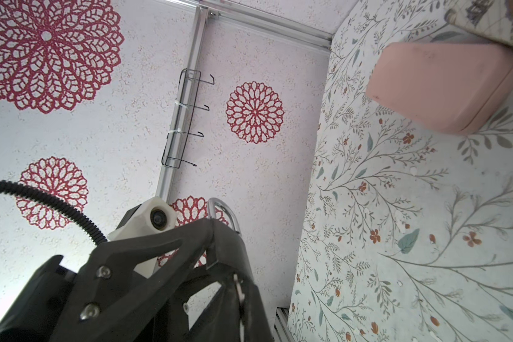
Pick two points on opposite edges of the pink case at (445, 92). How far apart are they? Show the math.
Physical size ≈ 8.3 cm
Endpoints: (445, 132), (446, 43)
Apparent size = √((446 - 445)² + (132 - 43)²) = 89 px
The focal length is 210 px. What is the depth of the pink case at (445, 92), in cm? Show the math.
Depth = focal length · physical size / apparent size = 210 · 8.3 / 89 = 19.6 cm
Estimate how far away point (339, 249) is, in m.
0.352
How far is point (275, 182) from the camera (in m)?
0.595
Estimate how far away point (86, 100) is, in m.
0.540
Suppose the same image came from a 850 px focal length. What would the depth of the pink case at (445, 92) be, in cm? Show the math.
Depth = focal length · physical size / apparent size = 850 · 8.3 / 89 = 79.3 cm
